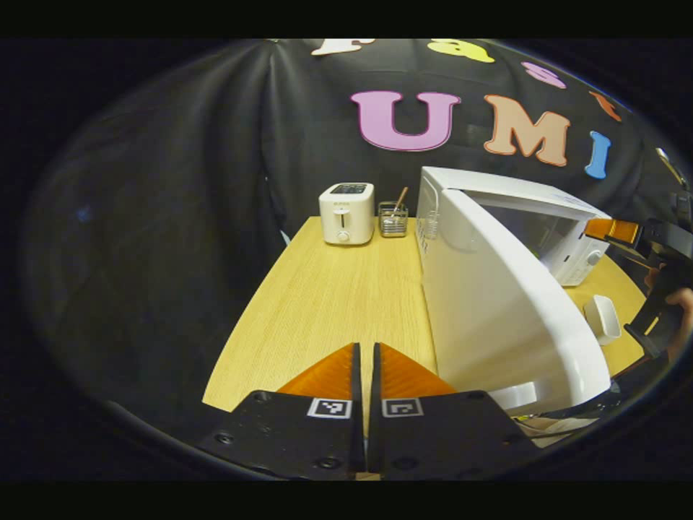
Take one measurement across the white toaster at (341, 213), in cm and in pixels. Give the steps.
True size: about 13.4 cm
Endpoints: (319, 214), (374, 212)
Apparent size = sqrt((374 - 319)^2 + (214 - 212)^2) = 55 px
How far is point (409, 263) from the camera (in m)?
0.54
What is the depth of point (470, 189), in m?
0.31
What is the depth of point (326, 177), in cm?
68.7
